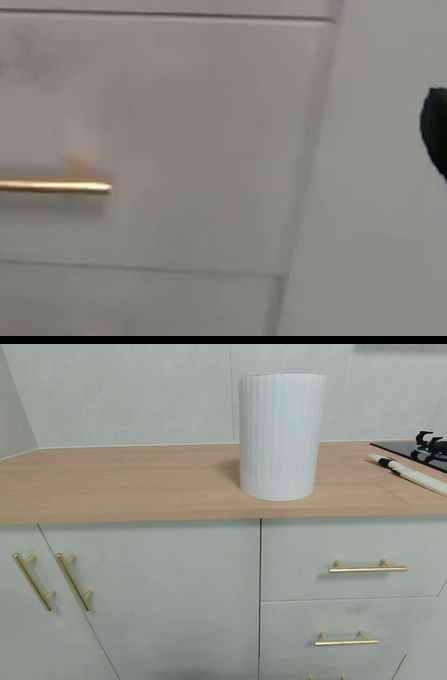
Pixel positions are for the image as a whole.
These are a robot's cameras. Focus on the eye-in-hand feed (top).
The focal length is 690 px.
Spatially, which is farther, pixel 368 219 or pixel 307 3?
pixel 368 219

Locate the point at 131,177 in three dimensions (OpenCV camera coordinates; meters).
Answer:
(-0.073, 0.007, 0.534)

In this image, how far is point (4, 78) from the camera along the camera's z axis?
457 mm

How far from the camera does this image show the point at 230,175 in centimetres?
54.2

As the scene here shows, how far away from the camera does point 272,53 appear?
1.518ft

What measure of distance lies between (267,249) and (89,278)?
0.162m

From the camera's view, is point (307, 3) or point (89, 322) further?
point (89, 322)

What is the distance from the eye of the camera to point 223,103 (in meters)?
0.490

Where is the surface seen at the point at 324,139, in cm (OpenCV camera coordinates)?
(7.2, -2.2, 52.3)

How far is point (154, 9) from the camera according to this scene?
16.92 inches

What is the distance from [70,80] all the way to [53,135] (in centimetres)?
5.2

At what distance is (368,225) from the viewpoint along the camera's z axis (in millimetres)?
596

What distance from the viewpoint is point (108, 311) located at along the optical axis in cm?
65.4

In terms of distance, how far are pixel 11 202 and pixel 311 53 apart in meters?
0.264

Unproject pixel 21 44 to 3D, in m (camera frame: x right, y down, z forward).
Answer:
(-0.134, -0.081, 0.438)

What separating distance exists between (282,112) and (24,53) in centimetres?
18.7

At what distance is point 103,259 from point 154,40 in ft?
0.766

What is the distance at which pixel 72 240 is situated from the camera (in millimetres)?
583

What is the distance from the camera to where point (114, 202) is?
1.814 ft

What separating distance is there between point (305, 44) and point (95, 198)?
207 millimetres

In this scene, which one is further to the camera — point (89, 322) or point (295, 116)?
point (89, 322)
